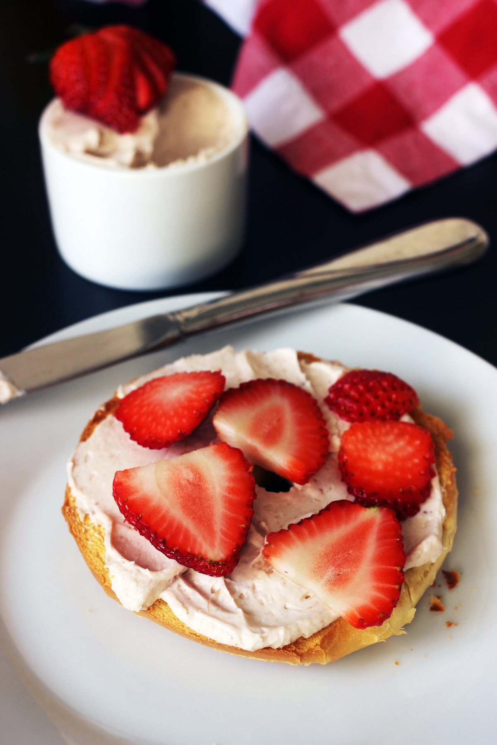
I'm about to grab the small white bowl. How wide is it? Give it in inches. Reply in plain English.
The small white bowl has a width of 3.0 inches.
How wide does the pink cream cheese at column 252, row 579 measure? Give it in inches. Reply in plain English.
A grasp on the pink cream cheese at column 252, row 579 requires a jaw opening of about 3.9 inches.
I'm curious how wide the sliced strawberry at column 191, row 506 is. Give it in inches. Reply in plain English.
The width across the sliced strawberry at column 191, row 506 works out to 1.5 inches.
Tell me if the bagel crust would slide into a 8 inches opening without touching the sides. True or false?
true
